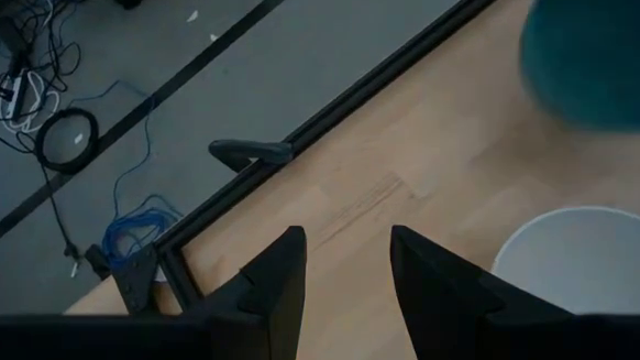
the surface at column 218, row 19 → the surface at column 62, row 307 length ... 1.28 m
z offset the surface at column 388, row 65 from the surface at column 589, row 61 ... 0.09 m
camera-to-surface at column 62, row 307 distance ... 1.30 m
greater camera distance (the surface at column 67, row 209, the surface at column 415, row 154) ... The surface at column 67, row 209
the surface at column 218, row 19 depth ... 1.51 m
distance from camera to the surface at column 352, row 65 ... 1.28 m
